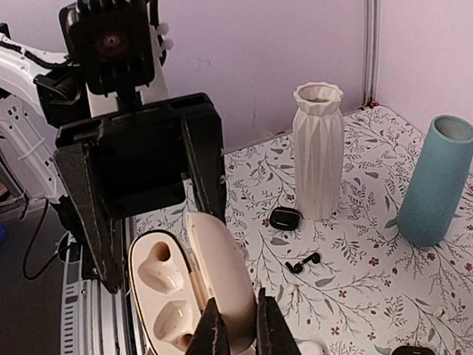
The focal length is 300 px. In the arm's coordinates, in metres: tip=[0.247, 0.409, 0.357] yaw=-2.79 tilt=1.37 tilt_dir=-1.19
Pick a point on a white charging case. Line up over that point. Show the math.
White charging case: pixel (172, 288)
Where the gripper would land: (242, 309)
Error right in the picture ≈ -0.025 m
Error up in the picture ≈ 0.008 m
Picture right, in the arm's axes = (cos(yaw), sin(yaw)) = (cos(-2.79), sin(-2.79)) = (-0.939, -0.344)
Picture up, in the arm's axes = (-sin(yaw), cos(yaw)) = (0.344, -0.939)
Move = error right × picture right + error up × picture up = -0.025 × (-0.939, -0.344) + 0.008 × (0.344, -0.939) = (0.026, 0.001) m
Target = tip + move = (0.247, 0.409) + (0.026, 0.001) = (0.273, 0.410) m
Length of the move = √(0.026² + 0.001²) = 0.026 m
Lined up already (within 0.02 m)? 0.026 ≥ 0.02, so no
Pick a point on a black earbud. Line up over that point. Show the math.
Black earbud: pixel (295, 268)
Where the gripper would land: (242, 309)
Error right in the picture ≈ 0.038 m
Error up in the picture ≈ 0.210 m
Picture right, in the arm's axes = (cos(yaw), sin(yaw)) = (cos(-2.79), sin(-2.79)) = (-0.939, -0.344)
Picture up, in the arm's axes = (-sin(yaw), cos(yaw)) = (0.344, -0.939)
Move = error right × picture right + error up × picture up = 0.038 × (-0.939, -0.344) + 0.210 × (0.344, -0.939) = (0.037, -0.210) m
Target = tip + move = (0.247, 0.409) + (0.037, -0.210) = (0.284, 0.199) m
Length of the move = √(0.037² + (-0.210)²) = 0.213 m
Lined up already (within 0.02 m)? 0.213 ≥ 0.02, so no
